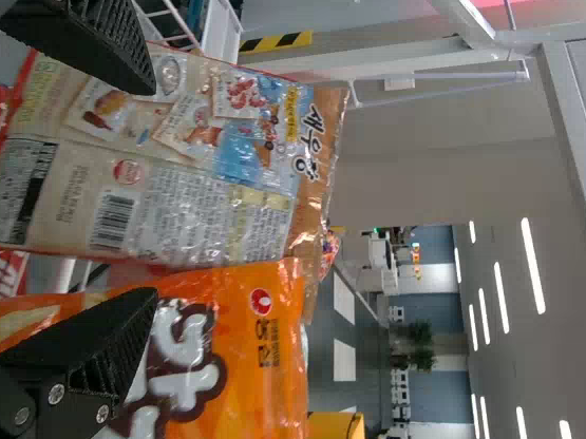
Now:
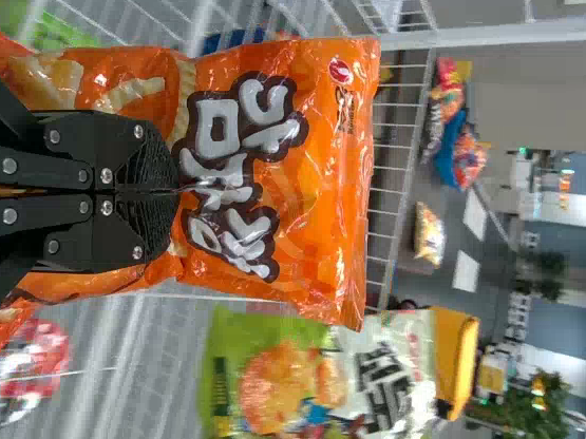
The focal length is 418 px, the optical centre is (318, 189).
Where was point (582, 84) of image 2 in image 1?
[414, 161]
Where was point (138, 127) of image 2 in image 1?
moved
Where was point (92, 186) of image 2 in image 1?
moved
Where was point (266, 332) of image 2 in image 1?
out of view
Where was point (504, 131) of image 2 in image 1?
[353, 213]
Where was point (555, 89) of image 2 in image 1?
[392, 167]
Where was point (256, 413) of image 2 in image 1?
out of view
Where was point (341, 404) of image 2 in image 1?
out of view
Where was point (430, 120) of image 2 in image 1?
hidden
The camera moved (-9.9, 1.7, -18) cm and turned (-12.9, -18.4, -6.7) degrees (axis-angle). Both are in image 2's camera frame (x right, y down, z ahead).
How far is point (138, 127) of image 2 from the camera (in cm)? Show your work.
Match in image 1: it moved, so can't triangulate
Estimated depth ≈ 14.9 cm
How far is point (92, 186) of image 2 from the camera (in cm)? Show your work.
Match in image 1: it moved, so can't triangulate
Estimated depth ≈ 12.9 cm
